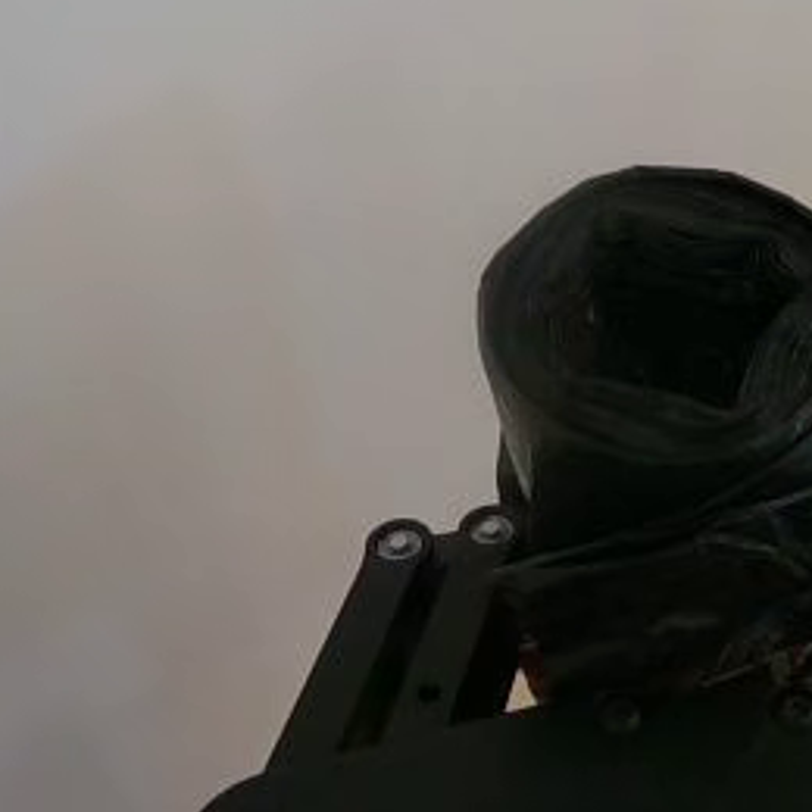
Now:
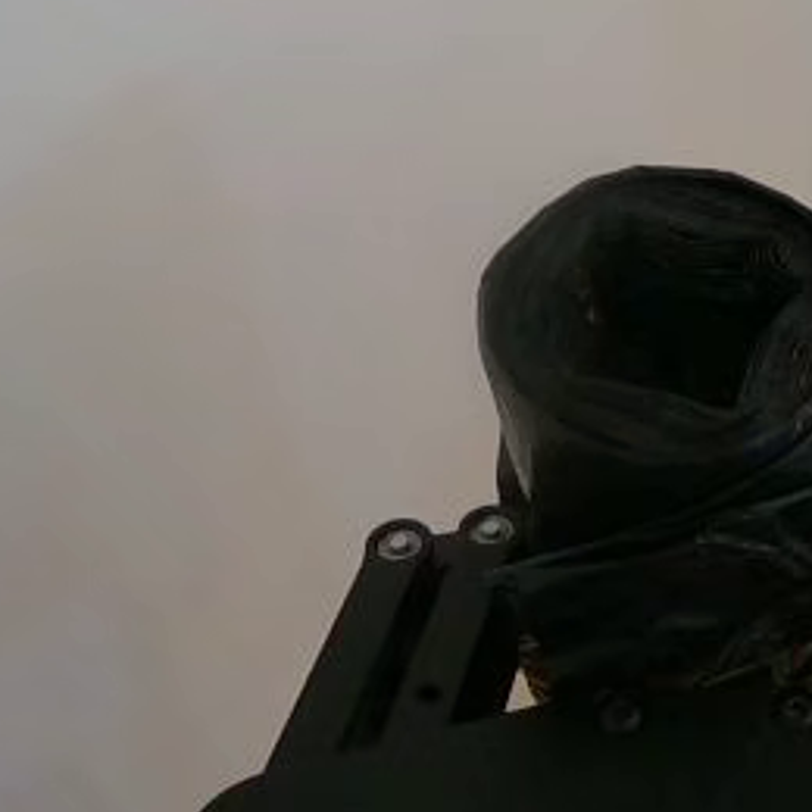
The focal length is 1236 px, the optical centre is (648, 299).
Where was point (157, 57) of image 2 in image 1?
[338, 72]
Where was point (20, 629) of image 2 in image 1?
[170, 572]
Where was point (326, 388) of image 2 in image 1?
[439, 388]
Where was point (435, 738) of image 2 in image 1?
on the gripper
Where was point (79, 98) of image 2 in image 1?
[274, 101]
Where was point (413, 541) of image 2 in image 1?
on the gripper
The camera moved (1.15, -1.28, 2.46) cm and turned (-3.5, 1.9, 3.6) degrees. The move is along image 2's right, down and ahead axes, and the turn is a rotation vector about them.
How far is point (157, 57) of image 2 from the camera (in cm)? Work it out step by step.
In image 1: (338, 72)
Lens distortion: small
Corrected for the turn = (338, 72) rotated by (3.5, -1.9, -3.6) degrees = (273, 12)
Parallax in x = 273 - 157 = 116 px
Pixels from centre = 273 - 648 = -375 px
Depth = (focal length · move right - pixels from centre · move ahead) / parallax = (1236 · 1.15 - (-375) · 2.46) / 116 = (1421.4 - (-922.5)) / 116 = 2343.9 / 116 = 20.2 cm
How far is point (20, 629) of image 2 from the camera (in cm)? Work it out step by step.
In image 1: (170, 572)
Lens distortion: small
Corrected for the turn = (170, 572) rotated by (3.5, -1.9, -3.6) degrees = (144, 527)
Parallax in x = 144 - 20 = 124 px
Pixels from centre = 144 - 648 = -504 px
Depth = (focal length · move right - pixels from centre · move ahead) / parallax = (1236 · 1.15 - (-504) · 2.46) / 124 = (1421.4 - (-1239.84)) / 124 = 2661.24 / 124 = 21.5 cm
